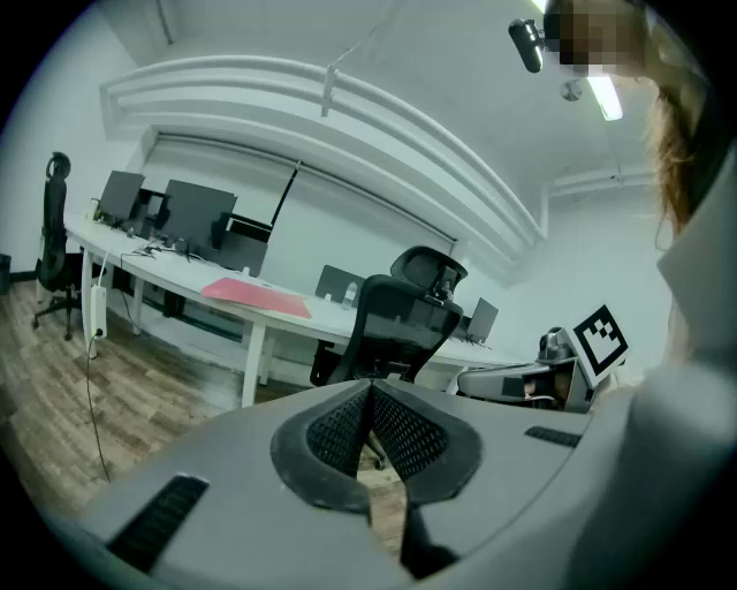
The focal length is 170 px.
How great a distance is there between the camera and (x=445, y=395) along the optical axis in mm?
84

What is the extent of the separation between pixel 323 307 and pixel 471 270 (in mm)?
1626

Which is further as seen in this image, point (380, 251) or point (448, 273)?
point (380, 251)

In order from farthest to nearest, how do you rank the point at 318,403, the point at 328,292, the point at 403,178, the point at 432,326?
the point at 403,178
the point at 328,292
the point at 432,326
the point at 318,403

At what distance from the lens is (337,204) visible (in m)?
1.412

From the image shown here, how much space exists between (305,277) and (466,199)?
5.458 ft

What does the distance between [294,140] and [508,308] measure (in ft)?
9.528

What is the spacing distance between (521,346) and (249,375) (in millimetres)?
2539

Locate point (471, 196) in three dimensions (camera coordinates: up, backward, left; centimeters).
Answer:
(96.7, -144.1, -99.3)

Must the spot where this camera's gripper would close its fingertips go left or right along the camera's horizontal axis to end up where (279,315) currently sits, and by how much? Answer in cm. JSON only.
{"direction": "left", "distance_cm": 35.7}

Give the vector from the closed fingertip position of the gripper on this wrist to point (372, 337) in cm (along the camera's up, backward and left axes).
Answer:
(-12.4, -60.1, 0.0)

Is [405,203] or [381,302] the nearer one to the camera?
[381,302]

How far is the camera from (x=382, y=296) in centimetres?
63.7

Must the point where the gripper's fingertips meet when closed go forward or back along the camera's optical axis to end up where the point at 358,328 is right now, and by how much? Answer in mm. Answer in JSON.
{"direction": "forward", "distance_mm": 567}

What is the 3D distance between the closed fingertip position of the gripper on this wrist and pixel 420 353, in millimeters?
787

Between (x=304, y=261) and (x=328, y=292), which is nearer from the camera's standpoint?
(x=328, y=292)

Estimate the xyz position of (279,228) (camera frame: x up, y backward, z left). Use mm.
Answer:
(545, -1293, 755)

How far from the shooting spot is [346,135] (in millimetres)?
1066

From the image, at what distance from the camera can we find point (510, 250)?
72.19 inches

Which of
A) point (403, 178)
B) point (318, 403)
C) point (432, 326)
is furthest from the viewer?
point (403, 178)

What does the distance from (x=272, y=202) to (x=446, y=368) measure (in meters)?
2.438

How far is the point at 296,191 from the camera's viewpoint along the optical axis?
1.291 m

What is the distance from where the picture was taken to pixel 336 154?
3.802 feet

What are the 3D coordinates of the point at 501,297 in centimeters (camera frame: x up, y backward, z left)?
(-4.4, -200.2, -174.3)

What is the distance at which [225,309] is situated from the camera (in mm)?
555

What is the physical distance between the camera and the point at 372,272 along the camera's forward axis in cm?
158.6

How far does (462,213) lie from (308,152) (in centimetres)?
152.3
